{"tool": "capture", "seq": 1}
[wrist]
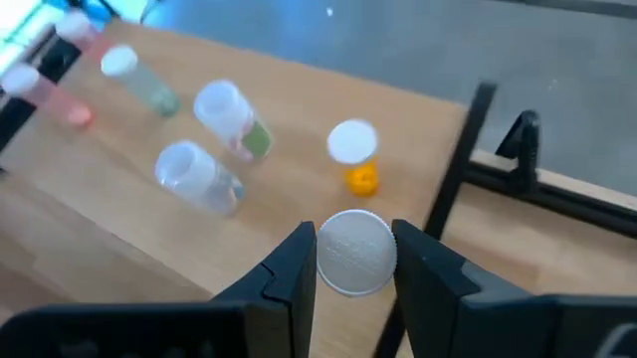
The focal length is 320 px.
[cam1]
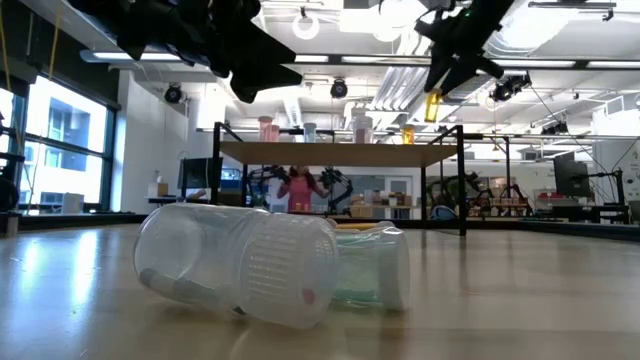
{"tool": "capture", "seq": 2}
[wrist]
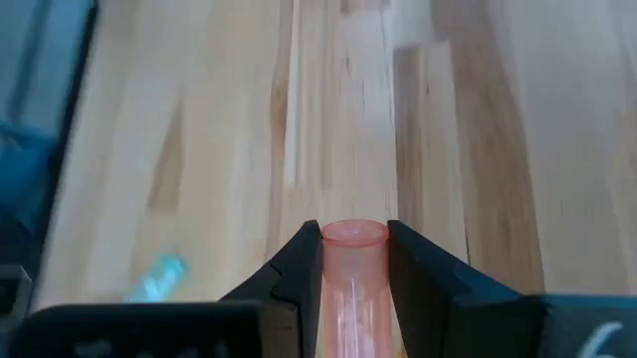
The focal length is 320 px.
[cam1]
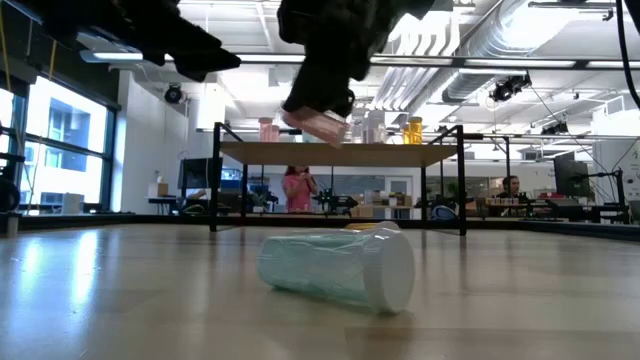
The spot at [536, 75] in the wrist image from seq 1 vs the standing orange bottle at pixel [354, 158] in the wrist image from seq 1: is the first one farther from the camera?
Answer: Yes.
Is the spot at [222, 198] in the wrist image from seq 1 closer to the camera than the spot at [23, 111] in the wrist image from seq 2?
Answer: Yes.
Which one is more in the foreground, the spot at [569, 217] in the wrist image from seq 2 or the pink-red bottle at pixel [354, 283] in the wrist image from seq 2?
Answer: pink-red bottle at pixel [354, 283] in the wrist image from seq 2
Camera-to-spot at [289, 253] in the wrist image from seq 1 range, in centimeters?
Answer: 8.1
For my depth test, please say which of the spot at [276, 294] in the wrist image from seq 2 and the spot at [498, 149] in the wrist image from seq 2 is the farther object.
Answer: spot at [498, 149] in the wrist image from seq 2
